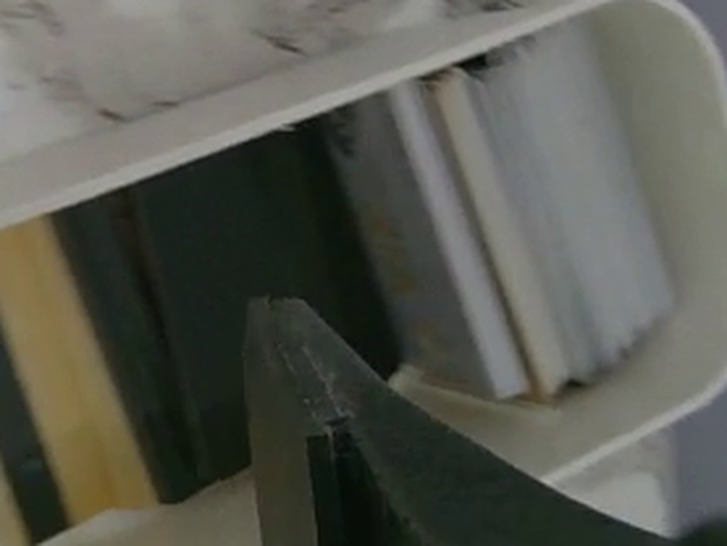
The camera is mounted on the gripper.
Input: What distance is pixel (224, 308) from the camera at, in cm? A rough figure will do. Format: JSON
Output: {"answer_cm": 30}
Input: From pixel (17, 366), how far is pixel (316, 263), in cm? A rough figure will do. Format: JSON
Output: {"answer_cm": 8}
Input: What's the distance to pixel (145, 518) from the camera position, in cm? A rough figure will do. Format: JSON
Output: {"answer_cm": 29}
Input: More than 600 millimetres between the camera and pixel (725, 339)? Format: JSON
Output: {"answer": false}
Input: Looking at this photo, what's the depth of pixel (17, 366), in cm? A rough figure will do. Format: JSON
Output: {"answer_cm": 27}
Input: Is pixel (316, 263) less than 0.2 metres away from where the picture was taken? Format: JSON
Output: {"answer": false}
